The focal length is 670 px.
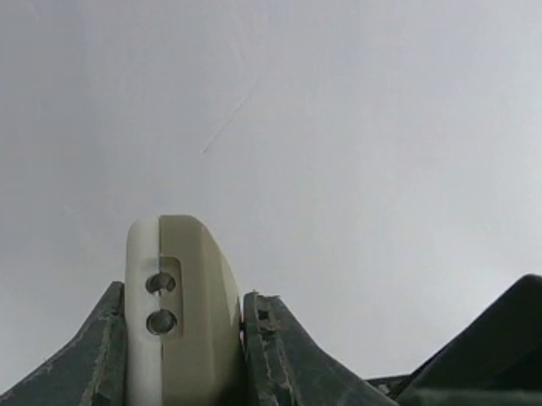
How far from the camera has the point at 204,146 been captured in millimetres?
785

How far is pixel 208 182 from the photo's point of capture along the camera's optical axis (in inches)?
31.58

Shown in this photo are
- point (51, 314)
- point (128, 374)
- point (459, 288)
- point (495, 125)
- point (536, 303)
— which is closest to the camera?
point (128, 374)

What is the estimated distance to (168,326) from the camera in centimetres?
11.3

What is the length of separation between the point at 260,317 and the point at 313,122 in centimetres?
69.9

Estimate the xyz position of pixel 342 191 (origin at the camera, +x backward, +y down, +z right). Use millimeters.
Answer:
(-851, -14, 88)

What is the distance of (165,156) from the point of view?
30.55 inches

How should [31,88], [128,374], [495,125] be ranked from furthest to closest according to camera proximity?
1. [495,125]
2. [31,88]
3. [128,374]

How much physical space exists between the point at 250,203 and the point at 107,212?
17.5 centimetres

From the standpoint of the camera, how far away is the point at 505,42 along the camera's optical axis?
32.87 inches

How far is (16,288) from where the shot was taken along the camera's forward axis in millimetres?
786

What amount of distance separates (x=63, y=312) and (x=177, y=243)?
0.74 meters

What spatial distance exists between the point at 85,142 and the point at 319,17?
0.30m

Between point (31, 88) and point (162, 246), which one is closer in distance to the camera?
point (162, 246)

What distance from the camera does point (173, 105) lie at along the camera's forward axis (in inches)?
29.84

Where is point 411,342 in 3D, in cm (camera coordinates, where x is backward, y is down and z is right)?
(-96.3, 19.9, 19.8)

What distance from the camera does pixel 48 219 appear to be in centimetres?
76.6

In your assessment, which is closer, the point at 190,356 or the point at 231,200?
the point at 190,356

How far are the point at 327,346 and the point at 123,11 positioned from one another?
0.52m

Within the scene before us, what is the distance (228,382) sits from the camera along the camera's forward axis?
11.1 cm

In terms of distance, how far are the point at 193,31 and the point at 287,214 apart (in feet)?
0.83

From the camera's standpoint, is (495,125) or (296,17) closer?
(296,17)

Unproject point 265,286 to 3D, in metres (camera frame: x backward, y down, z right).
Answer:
(-0.872, 0.110, -0.009)
